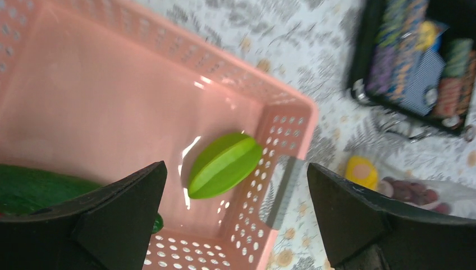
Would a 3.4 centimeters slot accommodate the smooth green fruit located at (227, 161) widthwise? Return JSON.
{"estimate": false}
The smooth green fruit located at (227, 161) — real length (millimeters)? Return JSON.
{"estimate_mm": 95}
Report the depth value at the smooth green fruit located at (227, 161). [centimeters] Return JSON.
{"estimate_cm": 26.2}
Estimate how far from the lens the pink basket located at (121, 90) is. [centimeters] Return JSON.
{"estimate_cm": 25.8}
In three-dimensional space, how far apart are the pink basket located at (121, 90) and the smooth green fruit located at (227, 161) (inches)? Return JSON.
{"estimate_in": 5.4}
